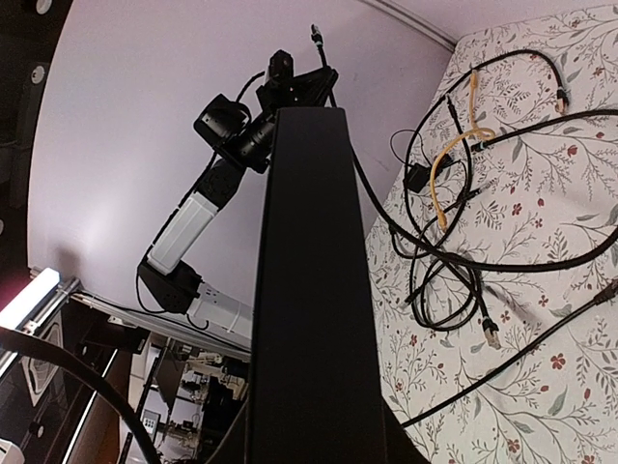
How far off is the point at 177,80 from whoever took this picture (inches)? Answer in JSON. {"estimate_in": 26.0}
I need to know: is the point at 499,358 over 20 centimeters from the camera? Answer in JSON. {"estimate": true}
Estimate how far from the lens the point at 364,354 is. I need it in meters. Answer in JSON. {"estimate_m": 0.063}
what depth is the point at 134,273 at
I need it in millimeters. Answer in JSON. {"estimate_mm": 838}
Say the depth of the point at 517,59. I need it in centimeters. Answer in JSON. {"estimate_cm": 41.8}
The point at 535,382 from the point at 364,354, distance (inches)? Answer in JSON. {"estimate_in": 12.2}
